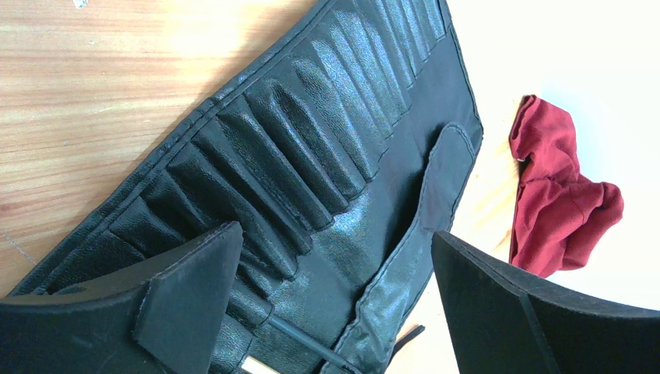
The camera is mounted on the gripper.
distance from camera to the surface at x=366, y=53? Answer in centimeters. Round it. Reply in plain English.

The camera sees the surface at x=366, y=53 at a depth of 19 centimeters.

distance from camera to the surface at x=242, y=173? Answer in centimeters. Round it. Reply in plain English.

The camera sees the surface at x=242, y=173 at a depth of 14 centimeters.

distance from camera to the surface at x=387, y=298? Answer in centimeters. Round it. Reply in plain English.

The camera sees the surface at x=387, y=298 at a depth of 23 centimeters.

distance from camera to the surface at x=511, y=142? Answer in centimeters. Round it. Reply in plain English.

The camera sees the surface at x=511, y=142 at a depth of 42 centimeters.

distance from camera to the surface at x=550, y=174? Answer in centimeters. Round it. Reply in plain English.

The camera sees the surface at x=550, y=174 at a depth of 49 centimeters.

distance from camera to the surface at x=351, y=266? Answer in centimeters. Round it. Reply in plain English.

The camera sees the surface at x=351, y=266 at a depth of 21 centimeters.

